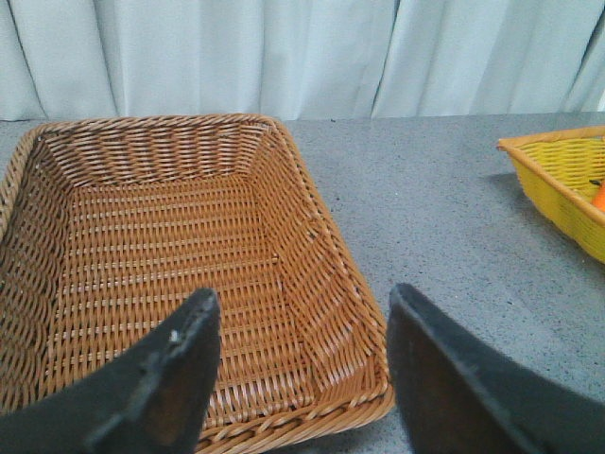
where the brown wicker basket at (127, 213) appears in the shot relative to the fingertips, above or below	above
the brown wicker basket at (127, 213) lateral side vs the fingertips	left
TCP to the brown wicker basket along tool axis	30 centimetres
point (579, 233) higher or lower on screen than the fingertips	higher
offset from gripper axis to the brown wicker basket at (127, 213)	left 15 centimetres, down 8 centimetres
